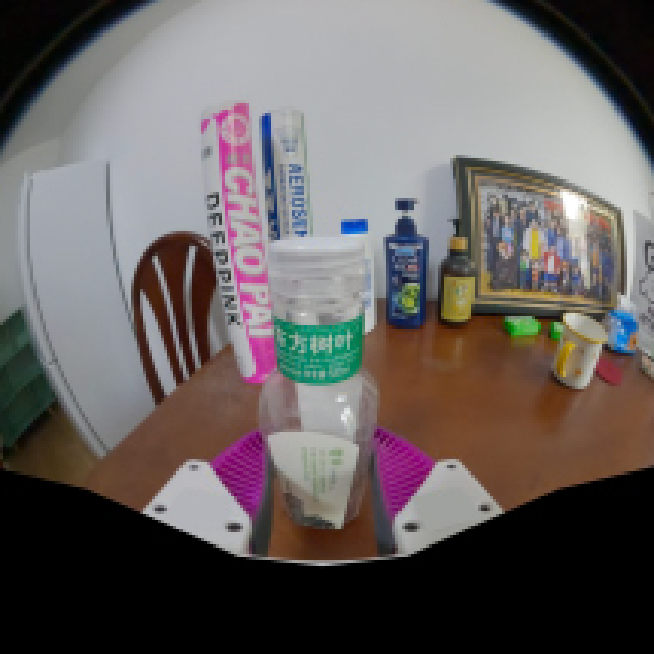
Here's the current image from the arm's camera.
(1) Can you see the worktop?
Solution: Yes
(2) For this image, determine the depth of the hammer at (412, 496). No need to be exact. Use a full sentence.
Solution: I'd need a view that shows the hammer, and this one doesn't.
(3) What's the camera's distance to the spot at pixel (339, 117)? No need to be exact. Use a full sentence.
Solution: The camera's distance to the spot at pixel (339, 117) comes out to 0.48 m.
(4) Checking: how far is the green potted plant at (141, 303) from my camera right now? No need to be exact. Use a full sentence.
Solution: I don't see the green potted plant anywhere in the frame.
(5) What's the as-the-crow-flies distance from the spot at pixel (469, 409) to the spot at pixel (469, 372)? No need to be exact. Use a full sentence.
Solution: Measured point to point, the spot at pixel (469, 409) and the spot at pixel (469, 372) are 0.08 m apart.
